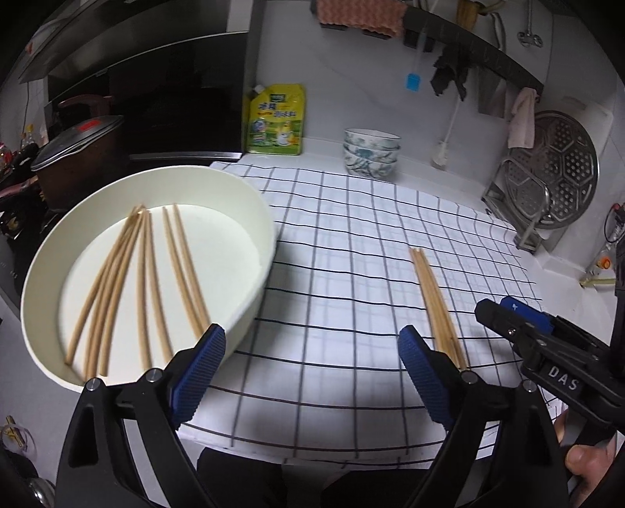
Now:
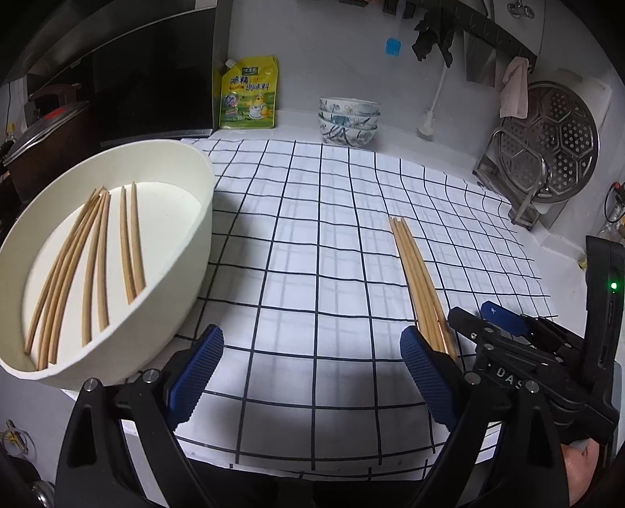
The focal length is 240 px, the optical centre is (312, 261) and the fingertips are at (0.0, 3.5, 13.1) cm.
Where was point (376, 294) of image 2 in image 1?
[401, 316]
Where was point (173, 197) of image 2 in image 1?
[218, 222]
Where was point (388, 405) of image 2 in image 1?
[413, 406]
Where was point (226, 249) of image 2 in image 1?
[272, 275]
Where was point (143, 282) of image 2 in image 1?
[202, 303]
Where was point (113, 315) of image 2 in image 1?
[173, 333]
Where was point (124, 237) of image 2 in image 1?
[174, 256]
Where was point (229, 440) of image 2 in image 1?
[287, 438]
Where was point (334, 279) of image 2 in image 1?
[367, 304]
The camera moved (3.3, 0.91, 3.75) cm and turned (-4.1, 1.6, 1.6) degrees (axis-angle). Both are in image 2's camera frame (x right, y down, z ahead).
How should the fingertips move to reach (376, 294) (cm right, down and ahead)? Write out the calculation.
Same point in image 1: (401, 316)
Lens distortion: too large to triangulate
Estimated depth ≈ 21.5 cm
Right of the camera ≈ 5.9 cm
Down from the camera ≈ 3.0 cm
From the fingertips = (right, down, depth) − fingertips = (5.9, 3.0, 21.5) − (0.0, 3.5, 13.1) = (5.9, -0.5, 8.4) cm
Between the fingers? no
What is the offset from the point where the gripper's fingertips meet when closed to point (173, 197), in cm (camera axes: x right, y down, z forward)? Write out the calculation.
Same point in image 1: (218, 222)
Lens distortion: too large to triangulate
Estimated depth ≈ 23.0 cm
Right of the camera ≈ -15.6 cm
Down from the camera ≈ -7.2 cm
From the fingertips = (right, down, depth) − fingertips = (-15.6, -7.2, 23.0) − (0.0, 3.5, 13.1) = (-15.6, -10.7, 9.9) cm
Between the fingers? no
